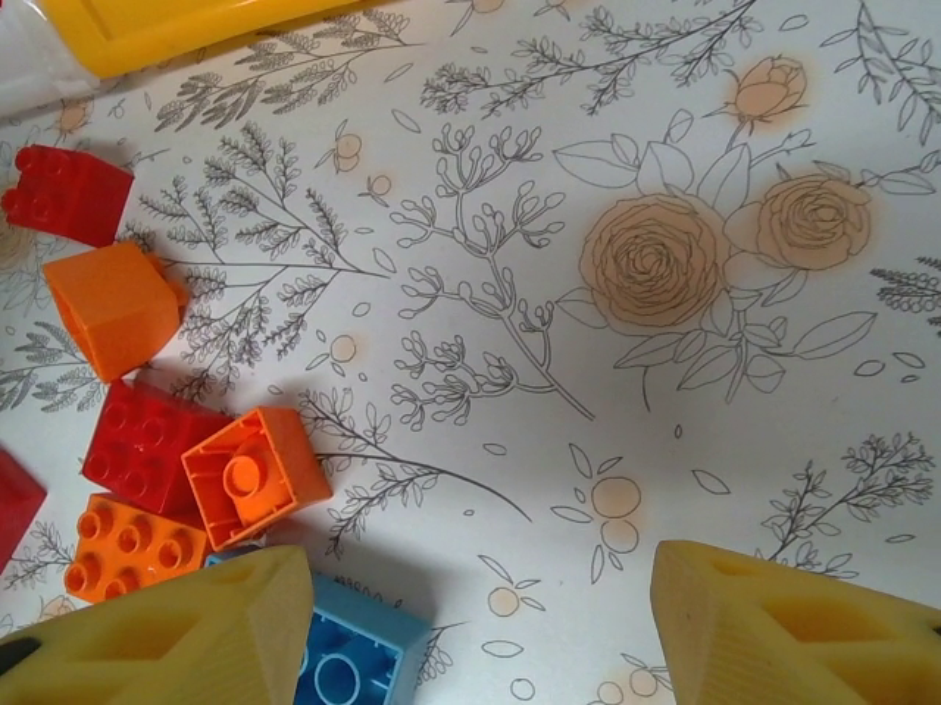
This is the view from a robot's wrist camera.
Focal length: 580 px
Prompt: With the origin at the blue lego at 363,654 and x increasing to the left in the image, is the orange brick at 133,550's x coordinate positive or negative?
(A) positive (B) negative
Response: A

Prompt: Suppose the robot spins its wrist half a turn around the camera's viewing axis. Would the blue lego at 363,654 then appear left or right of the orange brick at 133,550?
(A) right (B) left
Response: B

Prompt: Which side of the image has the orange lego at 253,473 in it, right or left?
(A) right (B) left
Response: B

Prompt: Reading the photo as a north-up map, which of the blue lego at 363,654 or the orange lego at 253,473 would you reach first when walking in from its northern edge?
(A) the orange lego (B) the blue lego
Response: A

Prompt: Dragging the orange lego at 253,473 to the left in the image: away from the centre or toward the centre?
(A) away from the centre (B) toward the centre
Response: A

